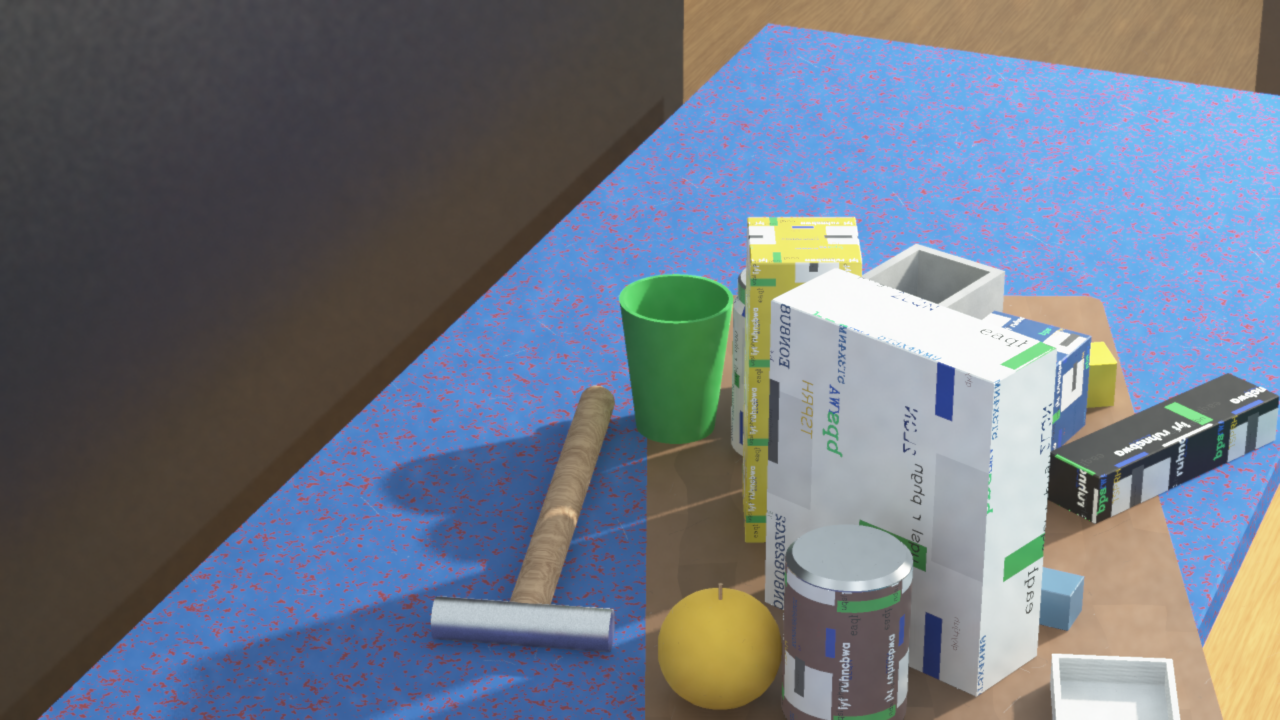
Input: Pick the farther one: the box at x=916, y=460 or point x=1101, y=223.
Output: point x=1101, y=223
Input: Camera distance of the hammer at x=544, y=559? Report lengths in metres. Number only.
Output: 2.00
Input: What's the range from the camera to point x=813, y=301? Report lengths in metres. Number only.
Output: 1.90
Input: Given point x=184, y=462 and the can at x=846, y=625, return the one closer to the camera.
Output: can at x=846, y=625
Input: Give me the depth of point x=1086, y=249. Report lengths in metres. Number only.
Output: 2.48
